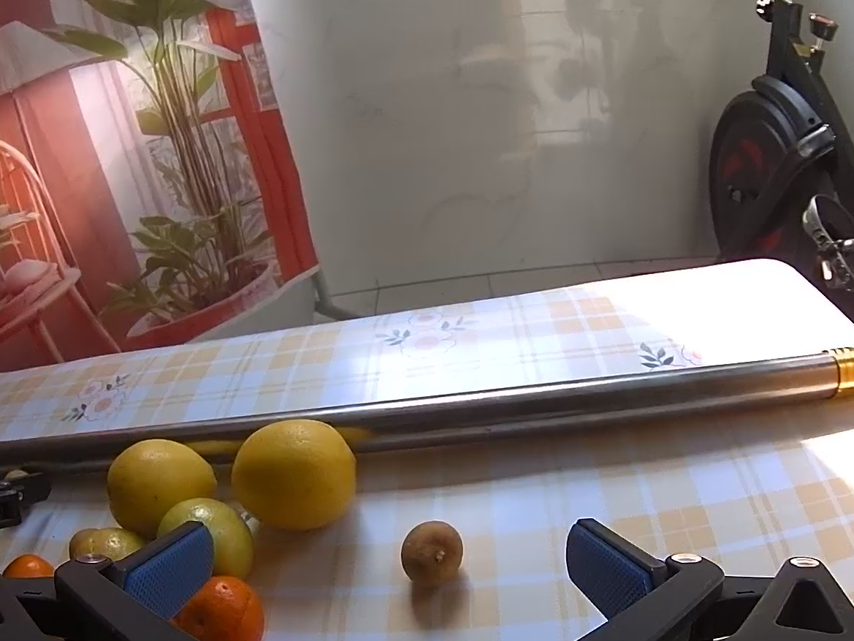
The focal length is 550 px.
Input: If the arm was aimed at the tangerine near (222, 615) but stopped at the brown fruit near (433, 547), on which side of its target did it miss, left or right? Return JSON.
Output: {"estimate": "right"}
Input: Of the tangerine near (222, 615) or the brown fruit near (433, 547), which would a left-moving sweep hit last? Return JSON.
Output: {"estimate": "the tangerine"}
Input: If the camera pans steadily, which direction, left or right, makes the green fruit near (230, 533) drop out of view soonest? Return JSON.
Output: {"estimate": "right"}
